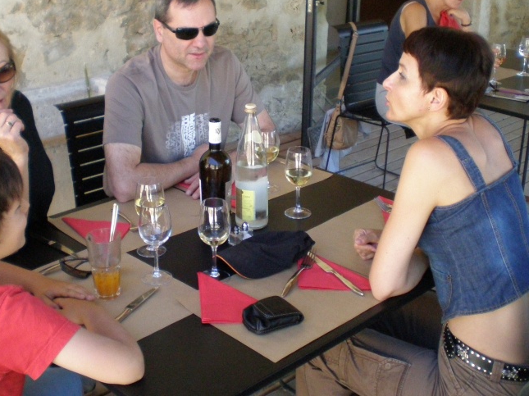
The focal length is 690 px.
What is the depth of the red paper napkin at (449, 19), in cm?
416.4
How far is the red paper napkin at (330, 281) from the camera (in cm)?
172.5
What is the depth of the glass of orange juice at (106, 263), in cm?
167.3
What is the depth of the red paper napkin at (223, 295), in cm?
162.1
